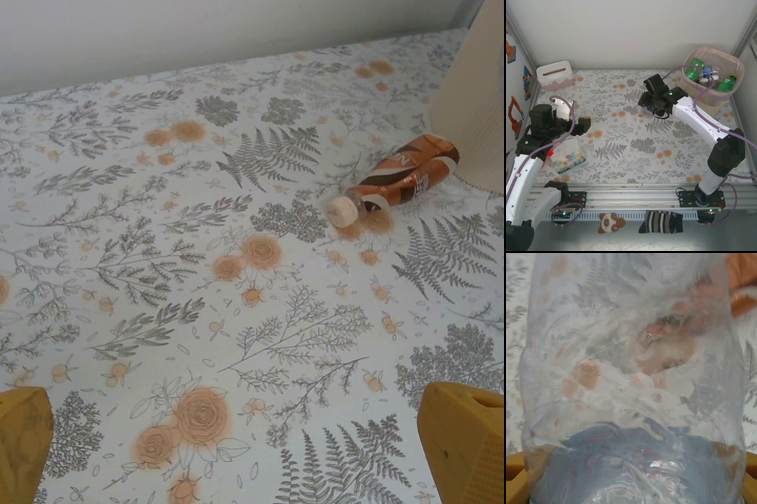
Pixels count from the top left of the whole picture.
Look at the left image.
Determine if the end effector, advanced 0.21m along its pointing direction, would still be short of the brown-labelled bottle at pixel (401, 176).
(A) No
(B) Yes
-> B
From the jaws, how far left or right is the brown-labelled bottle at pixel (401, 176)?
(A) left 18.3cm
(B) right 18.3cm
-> B
